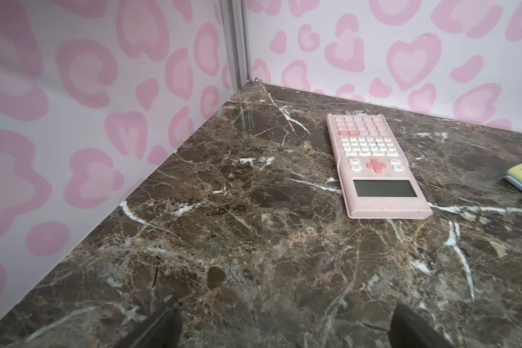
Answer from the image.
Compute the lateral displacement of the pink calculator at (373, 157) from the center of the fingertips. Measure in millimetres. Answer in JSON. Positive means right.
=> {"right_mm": 105}
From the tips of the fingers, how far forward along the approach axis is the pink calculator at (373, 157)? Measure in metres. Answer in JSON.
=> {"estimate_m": 0.185}
